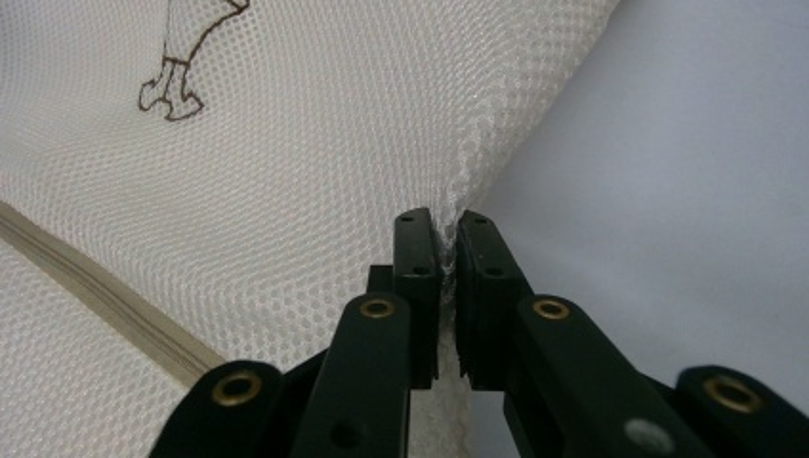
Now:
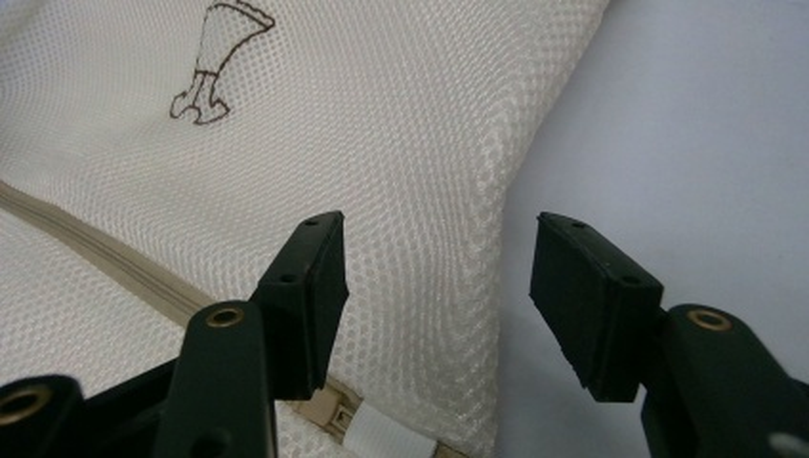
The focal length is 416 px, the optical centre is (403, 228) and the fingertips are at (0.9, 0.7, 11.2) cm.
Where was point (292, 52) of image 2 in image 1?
[269, 39]
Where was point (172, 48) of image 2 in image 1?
[136, 28]
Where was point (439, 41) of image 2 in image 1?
[426, 37]
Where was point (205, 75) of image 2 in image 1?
[174, 63]
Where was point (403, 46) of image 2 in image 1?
[387, 39]
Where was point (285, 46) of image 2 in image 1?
[261, 31]
